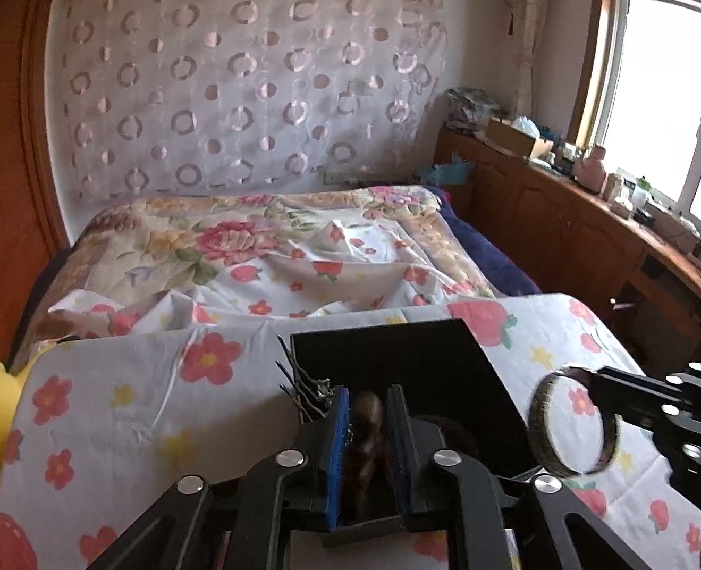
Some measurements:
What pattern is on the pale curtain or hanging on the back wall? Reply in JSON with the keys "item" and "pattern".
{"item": "pale wall hanging", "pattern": "rings and round dots"}
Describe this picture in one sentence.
Black gripper jaws reach towards an open black box on a flowery cloth, with another gripper holding a ring at the right and a bed and a cluttered wooden counter by a window behind.
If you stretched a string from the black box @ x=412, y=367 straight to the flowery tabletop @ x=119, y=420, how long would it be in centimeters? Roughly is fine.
23 centimeters
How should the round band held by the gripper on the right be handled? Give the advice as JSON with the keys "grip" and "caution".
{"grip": "pinch the band at one side of its rim", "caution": "use light force so it isn't bent or dropped"}
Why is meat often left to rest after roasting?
So it keeps more of its juices
